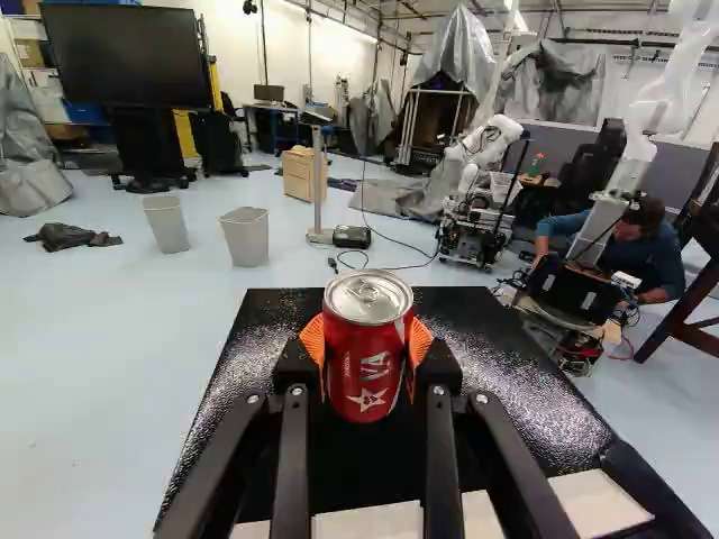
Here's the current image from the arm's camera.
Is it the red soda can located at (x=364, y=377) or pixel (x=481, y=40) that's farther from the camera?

Probably pixel (x=481, y=40).

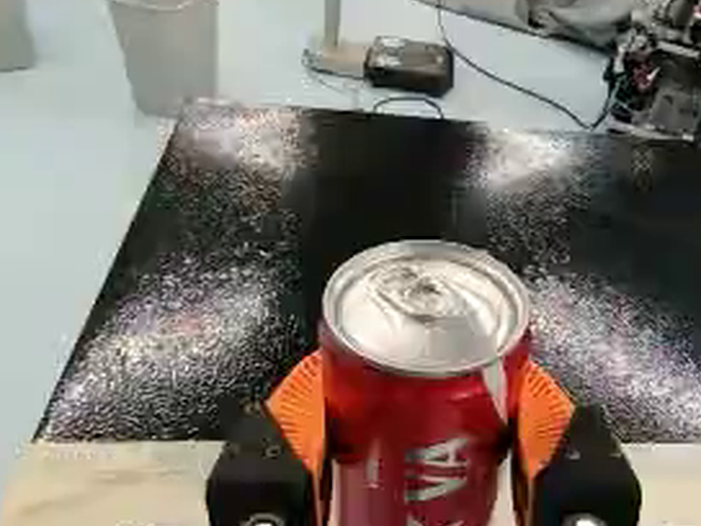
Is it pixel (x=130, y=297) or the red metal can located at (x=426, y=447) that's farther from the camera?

Probably pixel (x=130, y=297).

